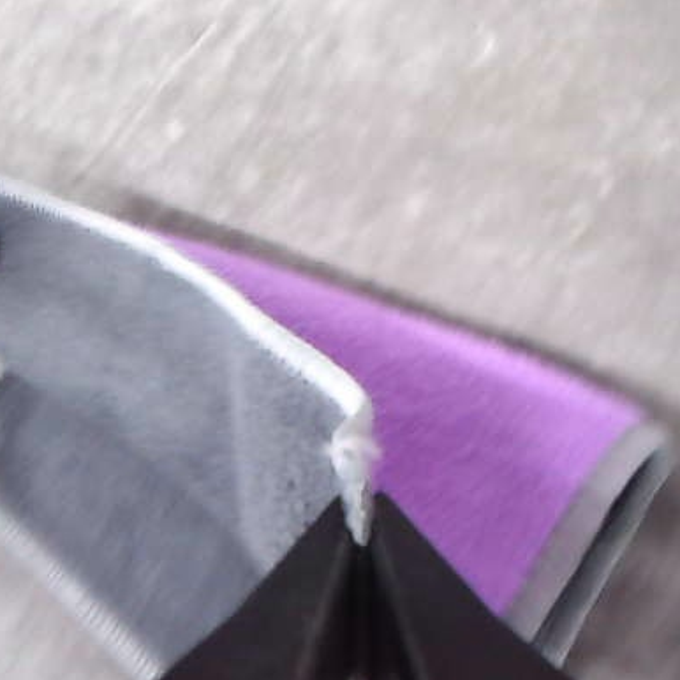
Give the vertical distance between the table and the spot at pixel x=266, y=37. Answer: 0.0 cm
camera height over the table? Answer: 16.4 cm
